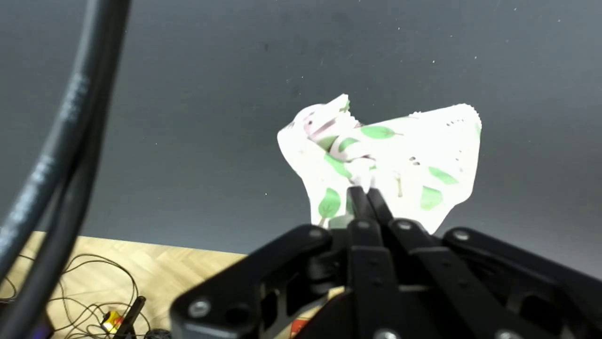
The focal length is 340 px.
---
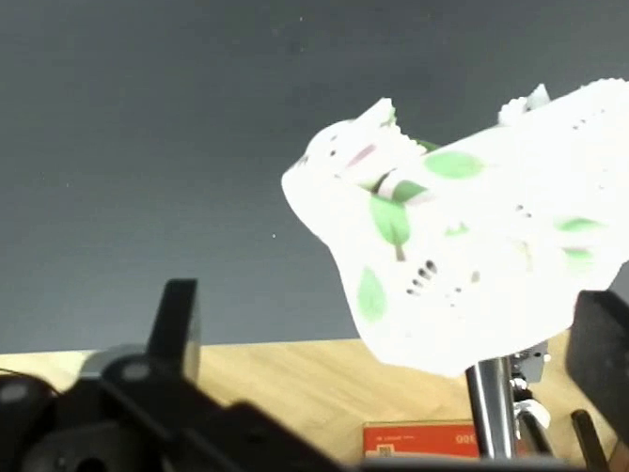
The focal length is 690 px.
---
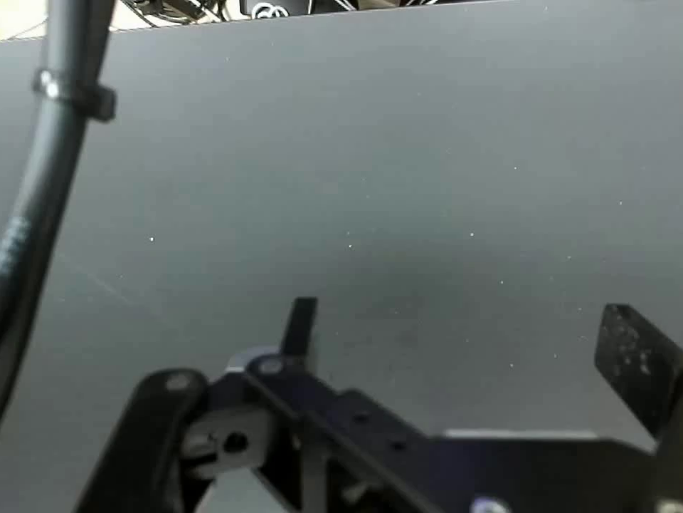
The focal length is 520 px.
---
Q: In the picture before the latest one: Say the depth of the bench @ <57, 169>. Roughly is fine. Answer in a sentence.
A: Its depth is about 0.52 m.
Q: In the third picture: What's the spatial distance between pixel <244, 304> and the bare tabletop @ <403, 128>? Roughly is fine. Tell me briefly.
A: Just about 0.24 m.
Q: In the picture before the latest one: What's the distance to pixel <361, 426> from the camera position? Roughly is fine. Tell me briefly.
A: Roughly 1.97 m from the viewpoint.
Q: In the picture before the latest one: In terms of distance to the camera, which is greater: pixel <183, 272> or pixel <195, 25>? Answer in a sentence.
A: Pixel <183, 272> is further.
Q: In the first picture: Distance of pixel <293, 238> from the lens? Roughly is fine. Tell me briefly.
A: Approximately 0.12 m.
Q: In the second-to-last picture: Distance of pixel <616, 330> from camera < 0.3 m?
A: yes
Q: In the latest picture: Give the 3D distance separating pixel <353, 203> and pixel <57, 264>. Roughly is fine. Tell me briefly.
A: Close to 0.32 m.
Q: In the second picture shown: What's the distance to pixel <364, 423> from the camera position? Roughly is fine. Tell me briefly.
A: 1.95 m.
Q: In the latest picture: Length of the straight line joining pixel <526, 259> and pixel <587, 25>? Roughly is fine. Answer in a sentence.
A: It's about 0.22 m.
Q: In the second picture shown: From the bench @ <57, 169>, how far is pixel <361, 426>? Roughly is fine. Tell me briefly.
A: approx 1.60 m
